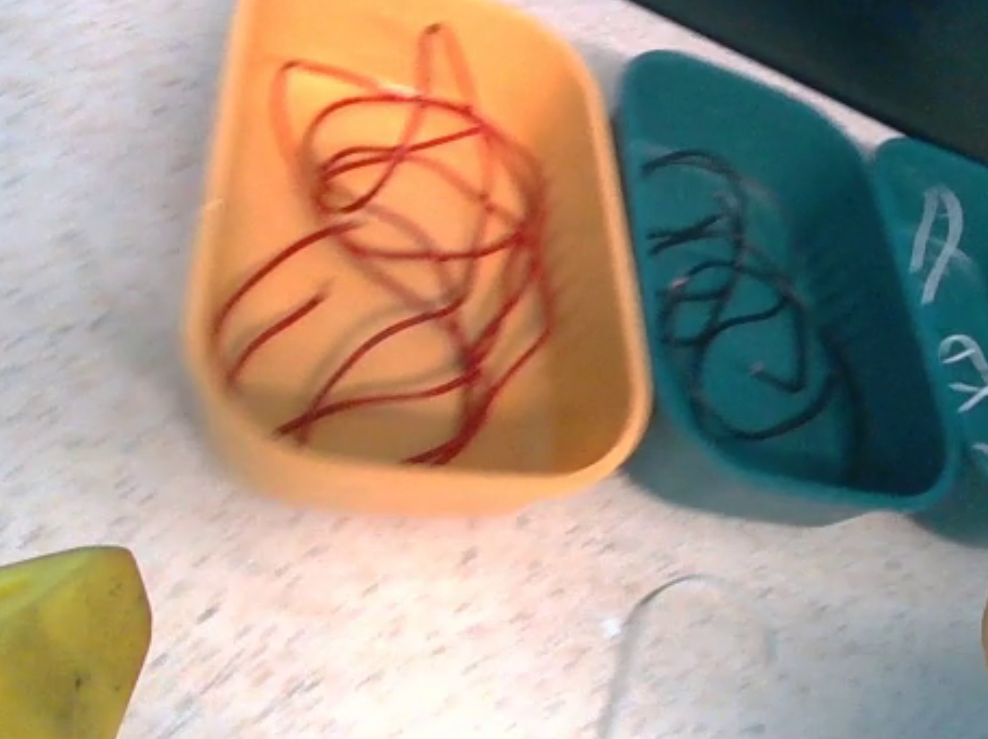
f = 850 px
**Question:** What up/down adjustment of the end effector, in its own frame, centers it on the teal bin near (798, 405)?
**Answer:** 17.9 cm down

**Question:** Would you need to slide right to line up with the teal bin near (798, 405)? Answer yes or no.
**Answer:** Yes

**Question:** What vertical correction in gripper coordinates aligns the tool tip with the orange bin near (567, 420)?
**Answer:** 13.3 cm down

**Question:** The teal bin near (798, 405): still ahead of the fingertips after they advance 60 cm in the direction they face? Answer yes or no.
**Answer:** No

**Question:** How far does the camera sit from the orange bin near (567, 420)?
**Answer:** 34.9 cm

